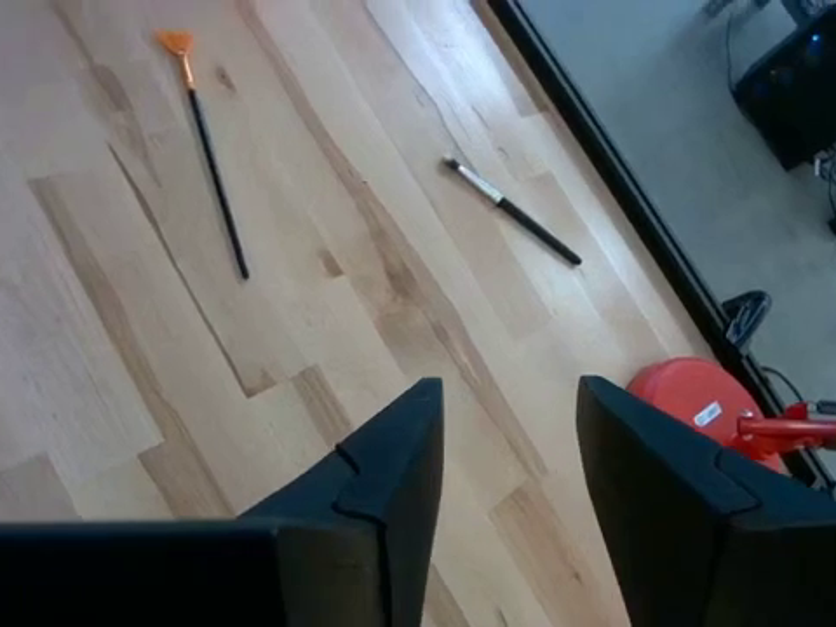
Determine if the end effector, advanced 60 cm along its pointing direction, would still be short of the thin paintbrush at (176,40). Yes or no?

no

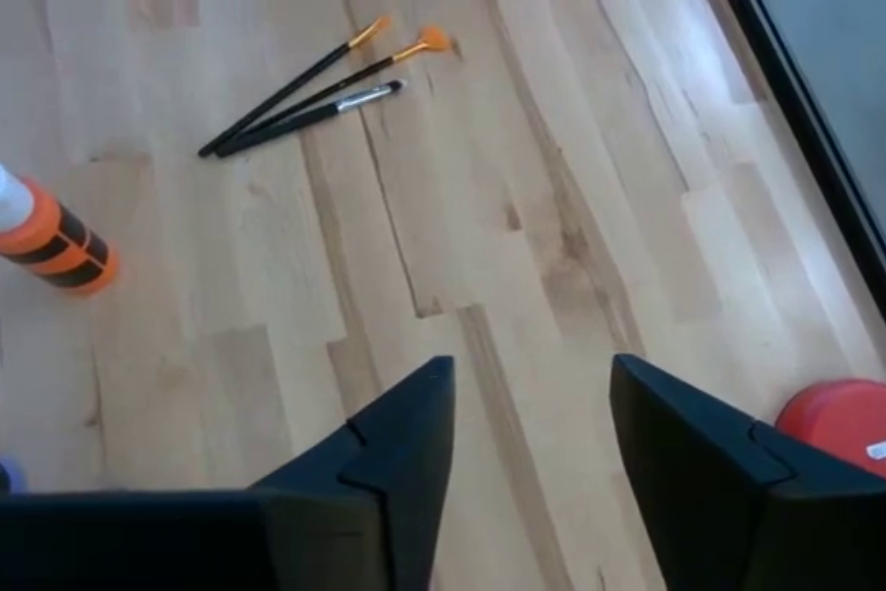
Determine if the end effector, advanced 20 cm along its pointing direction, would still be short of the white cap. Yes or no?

no

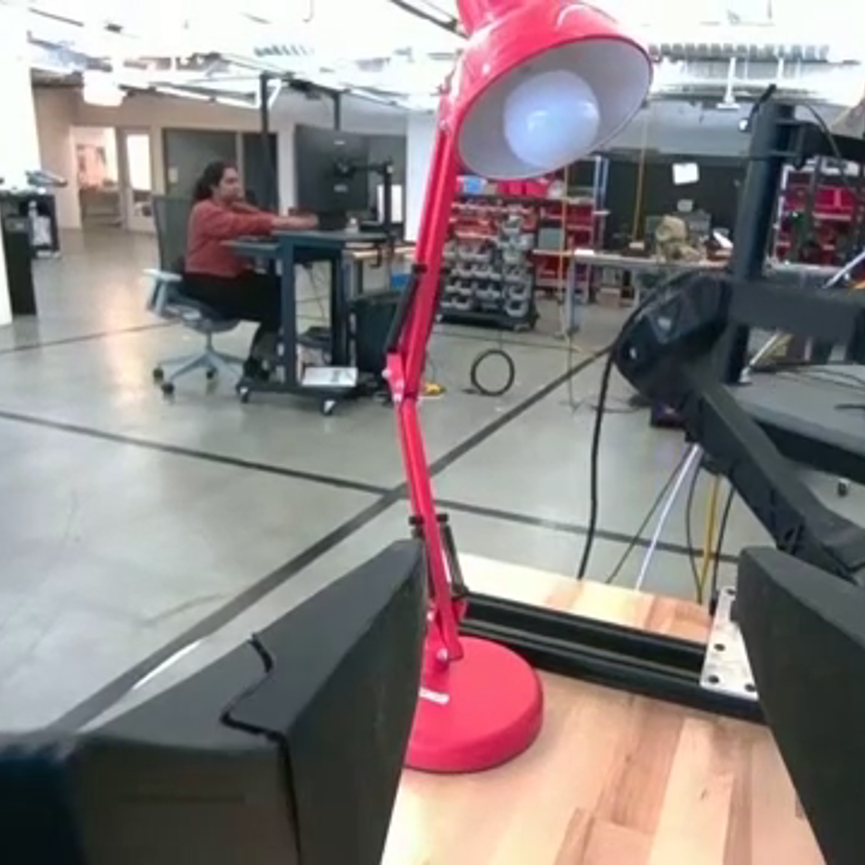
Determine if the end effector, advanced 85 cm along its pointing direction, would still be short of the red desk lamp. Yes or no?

no

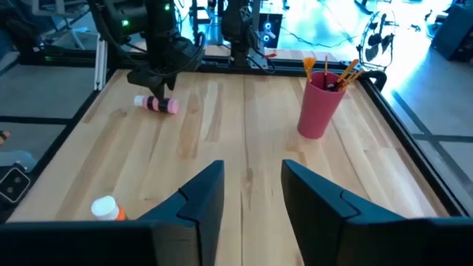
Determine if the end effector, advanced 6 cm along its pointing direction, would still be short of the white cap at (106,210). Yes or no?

yes

